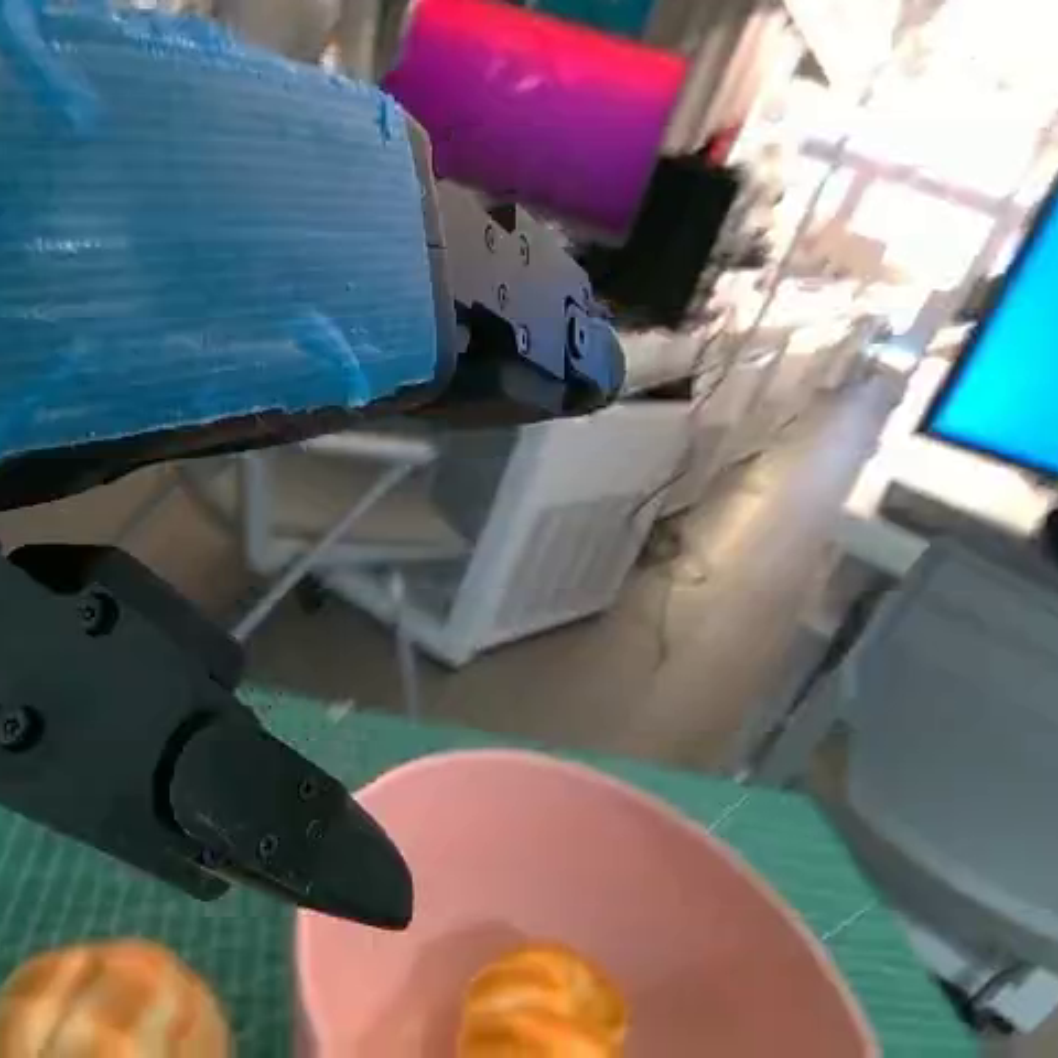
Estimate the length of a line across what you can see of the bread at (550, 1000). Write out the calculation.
Real size ≈ 6.1 cm
Edges: (463, 1000), (624, 1000)
Size in pixels = 624 - 463 = 161 px
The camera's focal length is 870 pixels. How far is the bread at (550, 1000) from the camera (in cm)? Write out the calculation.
Distance from the camera = focal length * real size / size in pixels = 870 * 6.1 / 161 = 33.0 cm
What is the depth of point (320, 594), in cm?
185.2
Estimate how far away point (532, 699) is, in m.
1.780
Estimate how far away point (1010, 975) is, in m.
1.257
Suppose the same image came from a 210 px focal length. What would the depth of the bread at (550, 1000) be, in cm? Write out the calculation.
Distance from the camera = focal length * real size / size in pixels = 210 * 6.1 / 161 = 8.0 cm
